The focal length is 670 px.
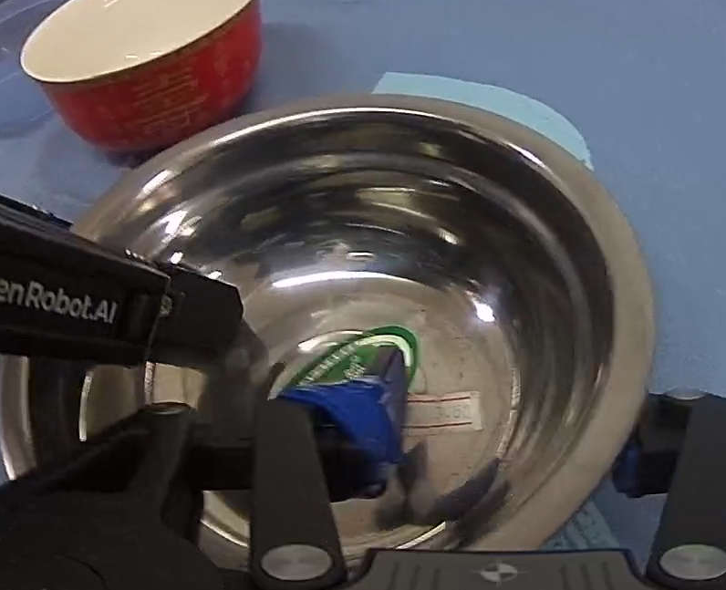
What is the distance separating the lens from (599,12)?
0.294 metres

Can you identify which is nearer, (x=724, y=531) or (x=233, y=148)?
(x=724, y=531)

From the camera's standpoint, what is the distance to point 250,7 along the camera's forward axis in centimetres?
23.7

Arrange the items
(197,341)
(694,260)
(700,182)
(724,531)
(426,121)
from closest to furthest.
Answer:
(724,531) < (197,341) < (426,121) < (694,260) < (700,182)

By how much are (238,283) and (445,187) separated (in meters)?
0.059

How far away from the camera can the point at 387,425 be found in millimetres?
110

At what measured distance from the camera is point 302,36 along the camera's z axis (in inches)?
12.68

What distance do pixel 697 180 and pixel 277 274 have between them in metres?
0.142

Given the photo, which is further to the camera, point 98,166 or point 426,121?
point 98,166

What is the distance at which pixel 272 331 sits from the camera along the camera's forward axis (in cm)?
17.4

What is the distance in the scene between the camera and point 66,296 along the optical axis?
10.3 centimetres

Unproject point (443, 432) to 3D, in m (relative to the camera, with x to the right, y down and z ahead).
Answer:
(0.017, 0.030, 0.146)

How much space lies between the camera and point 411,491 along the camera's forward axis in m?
0.139

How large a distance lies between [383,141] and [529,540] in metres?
0.103

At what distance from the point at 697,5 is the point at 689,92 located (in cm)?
8.8

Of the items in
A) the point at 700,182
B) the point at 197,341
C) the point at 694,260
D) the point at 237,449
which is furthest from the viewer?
the point at 700,182

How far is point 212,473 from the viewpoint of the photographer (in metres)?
0.093

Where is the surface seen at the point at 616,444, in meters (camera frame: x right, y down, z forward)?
(0.037, 0.023, 0.096)

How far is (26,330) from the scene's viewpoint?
96 mm

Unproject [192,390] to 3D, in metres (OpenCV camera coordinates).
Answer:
(-0.042, 0.024, 0.162)

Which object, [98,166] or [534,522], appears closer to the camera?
[534,522]

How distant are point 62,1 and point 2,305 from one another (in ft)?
1.071

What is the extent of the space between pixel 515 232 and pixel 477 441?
47mm
